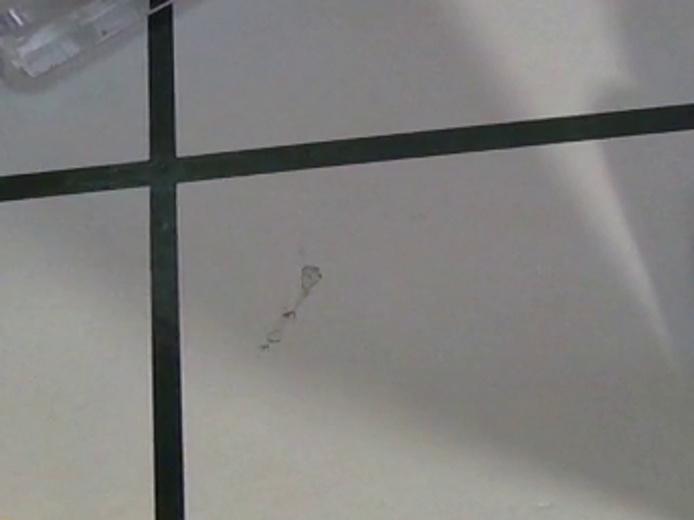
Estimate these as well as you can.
the point at (253, 266) camera depth	4.4 inches.
the point at (53, 100) camera distance	4.8 inches.
the point at (94, 253) z distance from camera	4.5 inches.
camera depth of the point at (690, 144)	4.3 inches.
straight-line distance the point at (94, 253) to the point at (253, 266)	0.9 inches.
